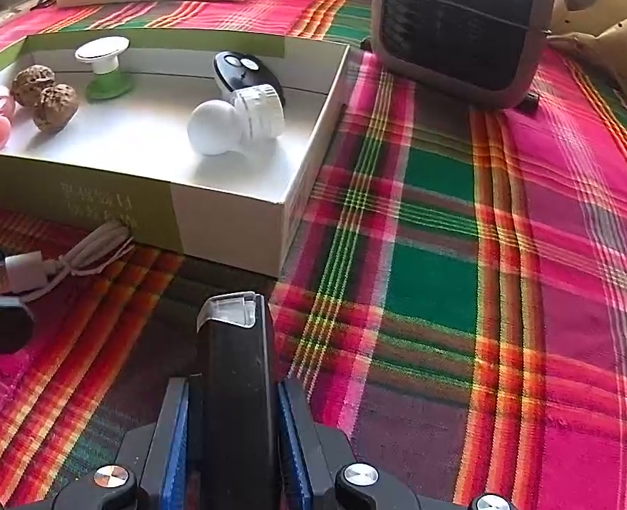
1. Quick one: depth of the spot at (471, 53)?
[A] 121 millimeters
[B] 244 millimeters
B
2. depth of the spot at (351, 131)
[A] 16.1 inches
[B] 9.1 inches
B
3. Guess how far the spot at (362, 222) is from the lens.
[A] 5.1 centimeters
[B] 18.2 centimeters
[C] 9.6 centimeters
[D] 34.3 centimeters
B
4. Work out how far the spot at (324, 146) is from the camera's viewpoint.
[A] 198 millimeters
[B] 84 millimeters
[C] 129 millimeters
A
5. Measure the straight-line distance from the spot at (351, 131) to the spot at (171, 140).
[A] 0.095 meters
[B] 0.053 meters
A
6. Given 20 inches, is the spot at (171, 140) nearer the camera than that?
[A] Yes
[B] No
A
